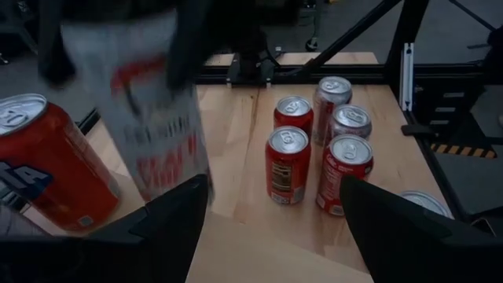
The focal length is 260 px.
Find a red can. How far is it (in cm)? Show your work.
Position in the image: (287, 146)
Opposite edges: (266, 165), (308, 165)
Size in the image = 308 − 266 = 42 px
Actual size ≈ 6.0 cm
Distance from the camera = focal length × actual size ÷ size in the image = 260 × 6.0 ÷ 42 = 37.1 cm
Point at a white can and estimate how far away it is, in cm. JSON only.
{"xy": [118, 50], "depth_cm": 11.2}
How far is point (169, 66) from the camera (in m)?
0.116
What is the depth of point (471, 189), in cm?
134.9
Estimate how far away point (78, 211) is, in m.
0.230
